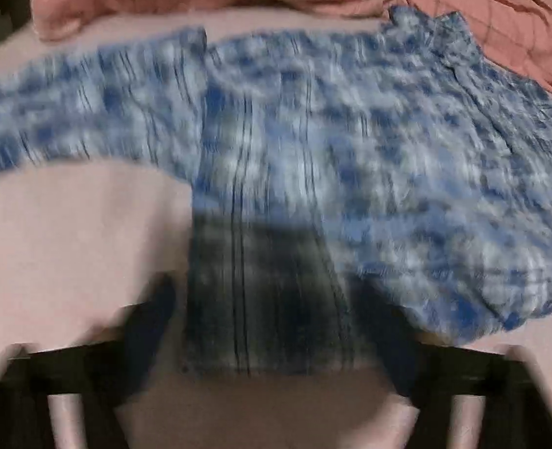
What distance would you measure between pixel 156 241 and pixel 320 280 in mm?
86

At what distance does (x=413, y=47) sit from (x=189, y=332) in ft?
1.375

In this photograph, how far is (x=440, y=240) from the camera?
0.544ft

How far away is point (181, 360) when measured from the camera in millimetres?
118

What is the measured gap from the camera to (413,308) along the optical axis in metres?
0.142

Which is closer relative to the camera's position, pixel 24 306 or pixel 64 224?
pixel 24 306

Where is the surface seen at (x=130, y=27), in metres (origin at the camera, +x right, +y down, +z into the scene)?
(-0.211, -0.281, 0.331)

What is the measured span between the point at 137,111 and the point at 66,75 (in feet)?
0.429

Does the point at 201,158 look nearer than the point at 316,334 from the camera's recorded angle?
No

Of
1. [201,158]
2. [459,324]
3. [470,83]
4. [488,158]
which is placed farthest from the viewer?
[470,83]

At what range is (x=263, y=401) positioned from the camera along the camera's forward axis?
0.114 meters

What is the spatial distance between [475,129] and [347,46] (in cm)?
17.7

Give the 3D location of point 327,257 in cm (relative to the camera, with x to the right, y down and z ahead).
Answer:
(2.7, 1.7, 15.6)

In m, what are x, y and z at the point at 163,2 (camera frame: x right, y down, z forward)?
(-0.175, -0.345, 0.356)

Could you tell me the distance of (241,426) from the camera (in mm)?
106

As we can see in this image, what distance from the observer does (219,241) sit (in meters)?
0.155

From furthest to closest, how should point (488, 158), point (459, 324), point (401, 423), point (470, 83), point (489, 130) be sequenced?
point (470, 83) → point (489, 130) → point (488, 158) → point (459, 324) → point (401, 423)

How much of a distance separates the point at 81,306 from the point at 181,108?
15.4 cm

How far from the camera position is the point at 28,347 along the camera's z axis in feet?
0.342

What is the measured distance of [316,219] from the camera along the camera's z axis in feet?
0.558

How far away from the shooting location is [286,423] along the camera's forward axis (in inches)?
4.31

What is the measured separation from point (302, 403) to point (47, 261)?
0.149 m

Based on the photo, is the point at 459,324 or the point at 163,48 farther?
the point at 163,48
